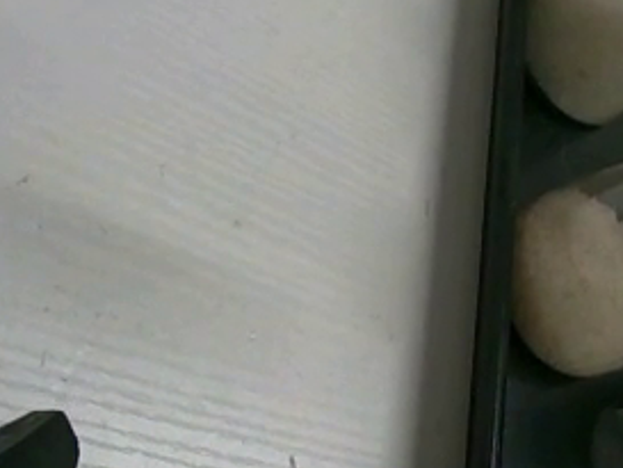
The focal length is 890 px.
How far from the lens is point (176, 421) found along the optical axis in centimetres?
20.8

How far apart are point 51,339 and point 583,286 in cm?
15.1

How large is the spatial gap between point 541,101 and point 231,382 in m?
0.17

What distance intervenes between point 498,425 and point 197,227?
9.5cm

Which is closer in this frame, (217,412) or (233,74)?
(217,412)

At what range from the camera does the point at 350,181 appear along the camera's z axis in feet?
0.86

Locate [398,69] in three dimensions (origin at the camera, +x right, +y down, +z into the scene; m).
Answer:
(0.028, -0.052, 0.290)

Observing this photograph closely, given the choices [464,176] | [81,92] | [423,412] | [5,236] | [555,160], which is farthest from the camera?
[555,160]

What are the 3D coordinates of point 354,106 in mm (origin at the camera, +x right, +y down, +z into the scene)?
(13, -38, 274)

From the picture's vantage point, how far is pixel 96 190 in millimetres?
217

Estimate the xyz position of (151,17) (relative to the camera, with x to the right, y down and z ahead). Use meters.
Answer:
(-0.042, -0.056, 0.243)

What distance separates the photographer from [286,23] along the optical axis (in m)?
0.27

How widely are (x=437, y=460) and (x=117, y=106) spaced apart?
12.8cm

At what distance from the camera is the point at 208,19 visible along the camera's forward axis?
0.25 metres

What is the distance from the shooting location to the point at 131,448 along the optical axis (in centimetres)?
20.0

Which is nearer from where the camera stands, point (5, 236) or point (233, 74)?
point (5, 236)

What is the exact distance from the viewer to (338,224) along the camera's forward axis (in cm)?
25.5

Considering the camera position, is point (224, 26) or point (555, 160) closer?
point (224, 26)

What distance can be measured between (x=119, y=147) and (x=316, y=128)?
0.06 metres

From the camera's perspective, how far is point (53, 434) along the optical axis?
14.4cm

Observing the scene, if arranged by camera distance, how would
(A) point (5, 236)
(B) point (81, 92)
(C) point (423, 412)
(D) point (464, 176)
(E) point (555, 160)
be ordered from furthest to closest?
(E) point (555, 160)
(D) point (464, 176)
(C) point (423, 412)
(B) point (81, 92)
(A) point (5, 236)

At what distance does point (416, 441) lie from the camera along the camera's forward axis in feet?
0.80
